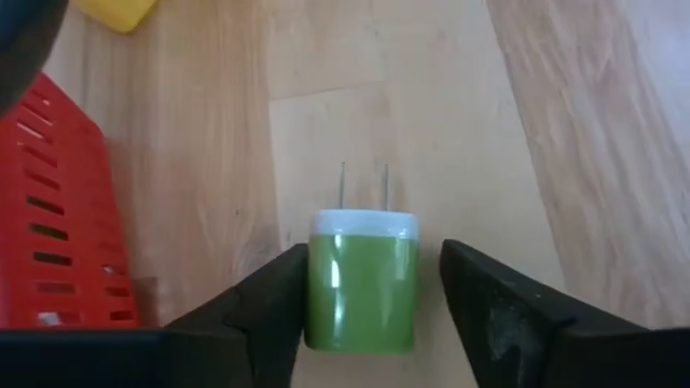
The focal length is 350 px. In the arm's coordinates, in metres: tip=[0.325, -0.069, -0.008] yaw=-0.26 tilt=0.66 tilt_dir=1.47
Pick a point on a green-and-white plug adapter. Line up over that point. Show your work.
Green-and-white plug adapter: at (363, 281)
Where the gripper would land: (379, 258)
Offset right in the image: about -0.003 m
Offset up in the image: about -0.009 m
Image right, in the arm's axes = (cos(yaw), sin(yaw)) = (cos(-0.26), sin(-0.26)) = (0.966, -0.257)
Image up, in the arm's axes = (-sin(yaw), cos(yaw)) = (0.257, 0.966)
Move = offset right * image right + offset up * image up = -0.003 * (0.966, -0.257) + (-0.009) * (0.257, 0.966) = (-0.005, -0.008) m
Goal = tip + move = (0.325, -0.069) + (-0.005, -0.008) = (0.320, -0.077) m
Distance to move = sqrt((-0.005)^2 + (-0.008)^2) = 0.009 m
Lined up before moving (within 0.02 m)? 0.009 < 0.02, so yes
